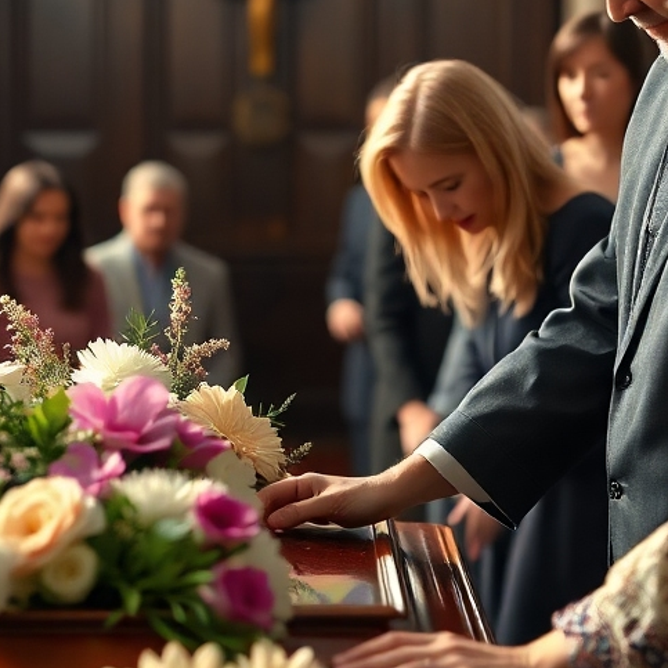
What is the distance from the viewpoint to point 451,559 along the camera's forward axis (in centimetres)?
215

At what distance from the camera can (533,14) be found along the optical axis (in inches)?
370

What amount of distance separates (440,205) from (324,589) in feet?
5.17

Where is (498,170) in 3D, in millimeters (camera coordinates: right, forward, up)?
(295, 3286, 293)

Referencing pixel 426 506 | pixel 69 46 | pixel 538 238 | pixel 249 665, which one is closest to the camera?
pixel 249 665

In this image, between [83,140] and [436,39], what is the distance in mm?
1921

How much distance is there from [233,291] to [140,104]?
1091mm

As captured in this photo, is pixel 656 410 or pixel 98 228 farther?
pixel 98 228

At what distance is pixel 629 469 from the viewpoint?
2135 millimetres

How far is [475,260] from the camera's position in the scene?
3.45 m

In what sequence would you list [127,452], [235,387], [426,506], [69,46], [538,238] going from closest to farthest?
[127,452], [235,387], [538,238], [426,506], [69,46]

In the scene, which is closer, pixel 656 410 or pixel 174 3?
pixel 656 410

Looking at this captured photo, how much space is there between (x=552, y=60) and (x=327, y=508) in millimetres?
2307

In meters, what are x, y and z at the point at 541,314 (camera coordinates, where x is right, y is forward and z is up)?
(0.38, 3.40, 0.04)

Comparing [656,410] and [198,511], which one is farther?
[656,410]

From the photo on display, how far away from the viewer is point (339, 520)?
2.19 m

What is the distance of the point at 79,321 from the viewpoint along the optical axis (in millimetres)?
5643

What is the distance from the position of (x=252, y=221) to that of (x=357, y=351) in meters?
3.05

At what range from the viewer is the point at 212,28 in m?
9.50

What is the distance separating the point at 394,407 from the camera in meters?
4.64

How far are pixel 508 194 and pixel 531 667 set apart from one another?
1800 mm

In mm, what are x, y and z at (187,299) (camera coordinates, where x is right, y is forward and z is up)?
(-158, 1976, 37)

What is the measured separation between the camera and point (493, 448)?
2.30 meters
